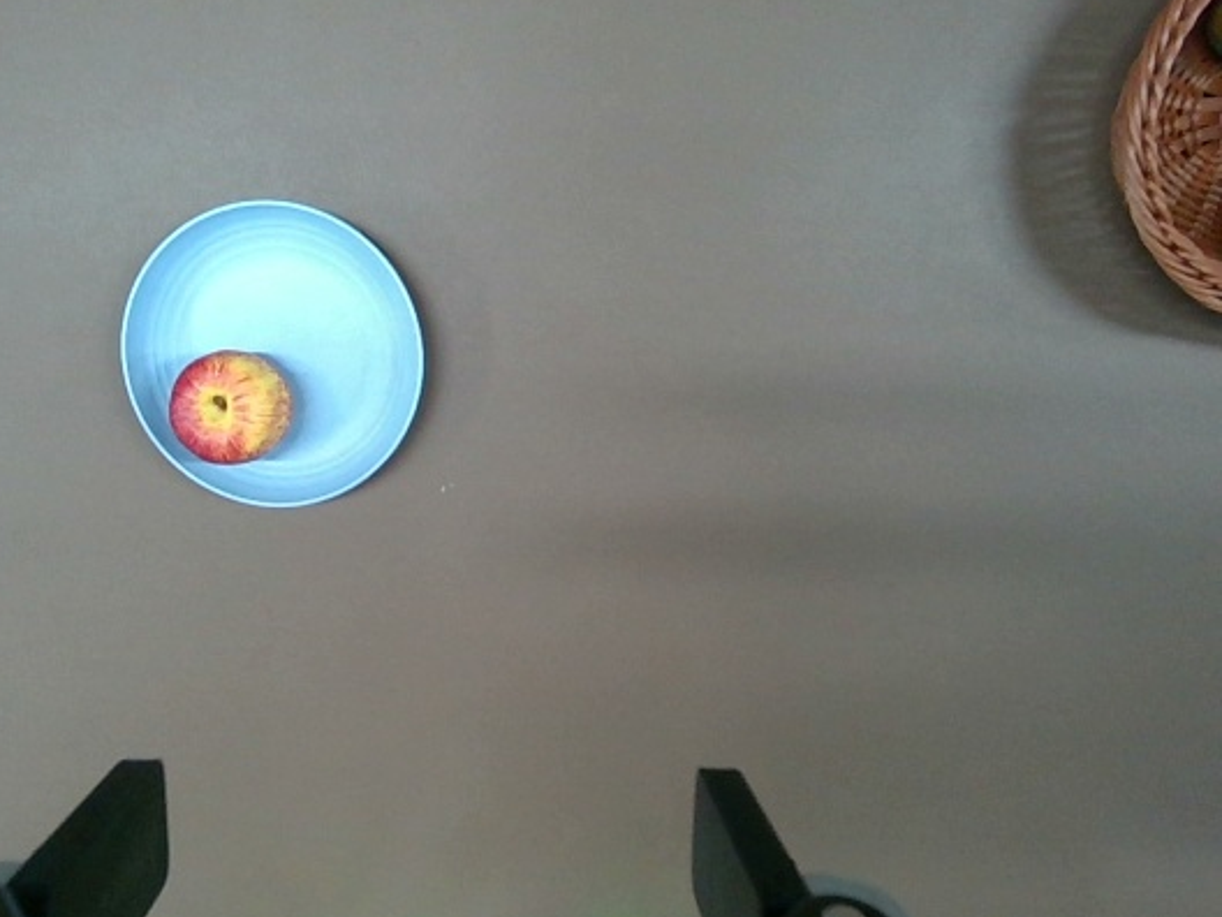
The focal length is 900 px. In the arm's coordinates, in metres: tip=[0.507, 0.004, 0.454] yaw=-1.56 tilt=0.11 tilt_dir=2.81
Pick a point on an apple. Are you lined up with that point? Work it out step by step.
Apple: at (230, 406)
Going straight down, the gripper lands at: (496, 446)
Gap right in the image ≈ -0.163 m
Gap up in the image ≈ 0.037 m
Image right, in the arm's axes = (cos(yaw), sin(yaw)) = (cos(-1.56), sin(-1.56)) = (0.011, -1.000)
Image up, in the arm's axes = (-sin(yaw), cos(yaw)) = (1.000, 0.011)
Move = gap right × image right + gap up × image up = -0.163 × (0.011, -1.000) + 0.037 × (1.000, 0.011) = (0.035, 0.163) m
Target = tip + move = (0.507, 0.004) + (0.035, 0.163) = (0.542, 0.167) m
Length of the move = √(0.035² + 0.163²) = 0.167 m
Lined up (within 0.02 m)? 0.167 ≥ 0.02, so no
